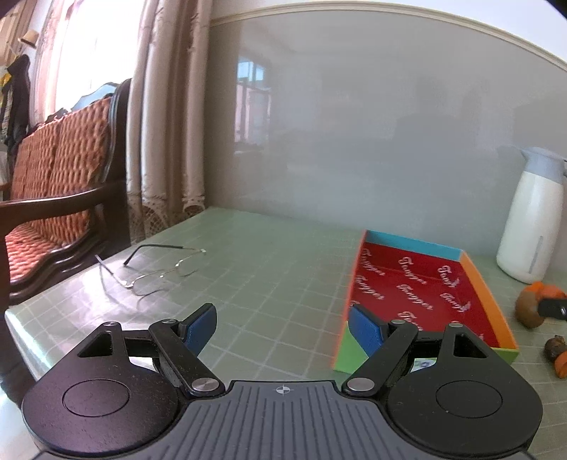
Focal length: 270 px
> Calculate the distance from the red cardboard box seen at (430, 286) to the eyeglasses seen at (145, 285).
16 inches
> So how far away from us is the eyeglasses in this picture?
12 inches
